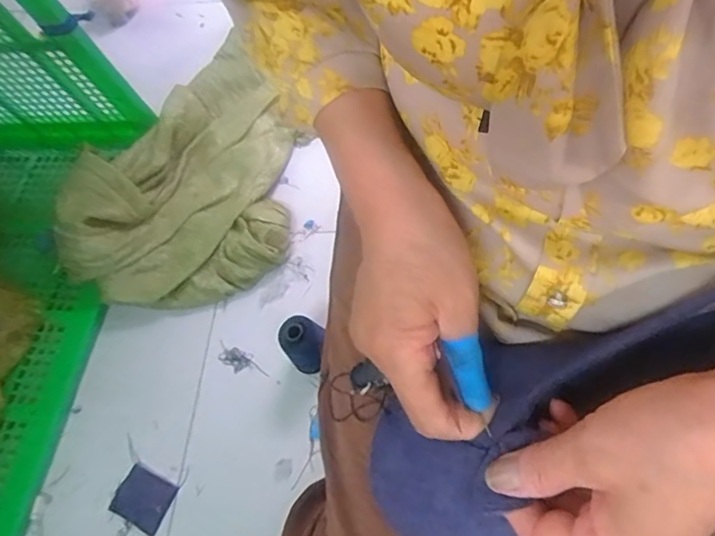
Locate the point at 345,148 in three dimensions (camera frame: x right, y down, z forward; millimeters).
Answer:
(-5, -66, 283)

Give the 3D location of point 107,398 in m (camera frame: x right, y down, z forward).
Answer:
(-0.361, 0.184, 0.892)

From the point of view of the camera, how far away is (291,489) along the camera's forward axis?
2.600 feet

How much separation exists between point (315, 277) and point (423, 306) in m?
0.660

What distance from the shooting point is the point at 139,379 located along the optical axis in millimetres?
901

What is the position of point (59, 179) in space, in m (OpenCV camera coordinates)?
(-0.567, -0.184, 1.120)

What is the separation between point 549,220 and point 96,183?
0.832 m

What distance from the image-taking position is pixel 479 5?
180 millimetres

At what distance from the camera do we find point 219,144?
3.376ft

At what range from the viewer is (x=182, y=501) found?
2.694ft

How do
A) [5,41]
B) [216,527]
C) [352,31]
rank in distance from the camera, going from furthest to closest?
[5,41]
[216,527]
[352,31]

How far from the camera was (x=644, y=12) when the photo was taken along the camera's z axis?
15.1 centimetres

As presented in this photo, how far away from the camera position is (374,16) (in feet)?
0.661

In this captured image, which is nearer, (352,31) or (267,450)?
(352,31)

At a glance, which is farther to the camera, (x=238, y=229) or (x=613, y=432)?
(x=238, y=229)

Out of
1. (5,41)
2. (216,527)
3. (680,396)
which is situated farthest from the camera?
(5,41)

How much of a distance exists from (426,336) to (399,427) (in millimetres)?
61

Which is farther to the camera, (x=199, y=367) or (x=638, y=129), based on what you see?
(x=199, y=367)

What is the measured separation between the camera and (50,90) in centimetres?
100.0

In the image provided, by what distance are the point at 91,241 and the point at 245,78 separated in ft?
1.419

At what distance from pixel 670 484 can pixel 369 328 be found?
0.475 feet

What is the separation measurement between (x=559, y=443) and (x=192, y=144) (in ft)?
3.090

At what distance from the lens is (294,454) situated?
2.655 ft
